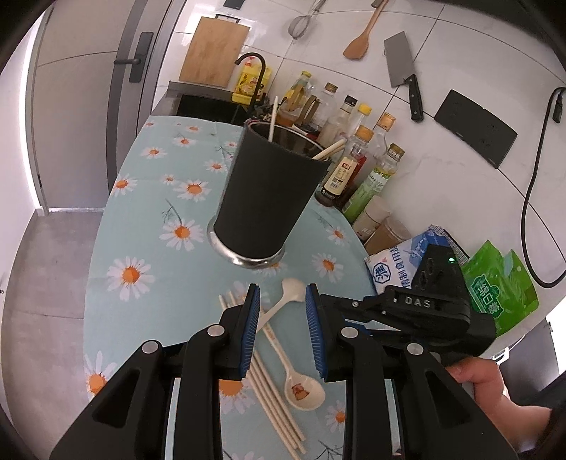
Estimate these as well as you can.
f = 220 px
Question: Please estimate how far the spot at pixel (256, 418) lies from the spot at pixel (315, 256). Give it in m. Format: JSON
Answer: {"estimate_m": 0.264}

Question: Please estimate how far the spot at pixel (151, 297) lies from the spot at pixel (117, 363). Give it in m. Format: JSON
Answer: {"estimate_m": 0.088}

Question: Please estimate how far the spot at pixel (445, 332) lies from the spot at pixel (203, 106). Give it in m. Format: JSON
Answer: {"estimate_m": 1.163}

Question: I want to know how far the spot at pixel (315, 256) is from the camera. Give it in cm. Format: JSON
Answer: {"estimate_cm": 36.3}

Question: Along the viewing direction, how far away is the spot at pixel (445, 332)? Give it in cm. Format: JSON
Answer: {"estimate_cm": 13.5}

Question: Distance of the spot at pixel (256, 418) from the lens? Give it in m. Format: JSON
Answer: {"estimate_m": 0.157}

